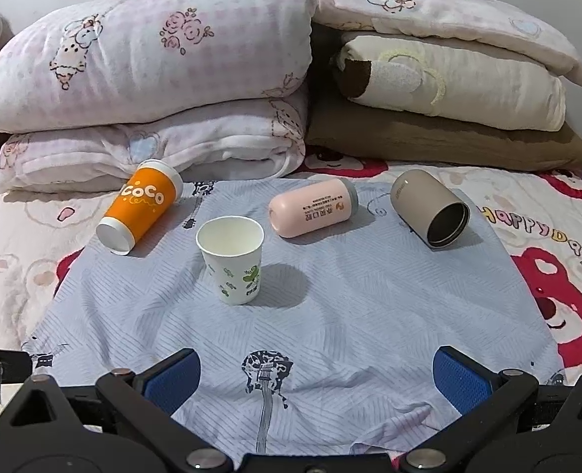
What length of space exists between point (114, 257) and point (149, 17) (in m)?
0.38

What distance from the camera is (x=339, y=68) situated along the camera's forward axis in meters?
0.66

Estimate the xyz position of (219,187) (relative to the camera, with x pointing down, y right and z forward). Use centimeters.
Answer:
(-8.1, -11.8, 60.2)

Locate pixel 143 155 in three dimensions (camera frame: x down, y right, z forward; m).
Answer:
(-0.144, -0.257, 0.604)

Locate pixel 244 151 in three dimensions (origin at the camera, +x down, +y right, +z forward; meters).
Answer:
(-0.141, -0.078, 0.603)

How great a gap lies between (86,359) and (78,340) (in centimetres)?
3.4

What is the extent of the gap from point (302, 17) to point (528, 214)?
52.9 cm

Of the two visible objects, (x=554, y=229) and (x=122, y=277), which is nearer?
(x=122, y=277)

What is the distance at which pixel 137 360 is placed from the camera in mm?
341

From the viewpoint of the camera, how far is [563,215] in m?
0.60

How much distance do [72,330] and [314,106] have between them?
1.934 feet

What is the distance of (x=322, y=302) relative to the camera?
0.42m

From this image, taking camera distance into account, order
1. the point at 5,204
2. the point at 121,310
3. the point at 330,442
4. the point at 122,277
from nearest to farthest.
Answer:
the point at 330,442, the point at 121,310, the point at 122,277, the point at 5,204

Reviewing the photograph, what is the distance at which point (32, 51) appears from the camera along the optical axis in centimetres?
49.1

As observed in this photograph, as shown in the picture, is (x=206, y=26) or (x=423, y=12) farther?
(x=423, y=12)

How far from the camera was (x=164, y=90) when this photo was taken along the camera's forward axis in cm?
54.5

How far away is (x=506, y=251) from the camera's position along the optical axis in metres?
0.48

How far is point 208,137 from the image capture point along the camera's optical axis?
0.59m

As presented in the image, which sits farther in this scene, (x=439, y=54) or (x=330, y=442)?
(x=439, y=54)

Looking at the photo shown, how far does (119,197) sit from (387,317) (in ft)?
1.29

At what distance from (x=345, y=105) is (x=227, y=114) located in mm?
244

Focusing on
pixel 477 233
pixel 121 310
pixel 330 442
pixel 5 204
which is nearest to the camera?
pixel 330 442

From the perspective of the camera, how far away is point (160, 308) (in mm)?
399
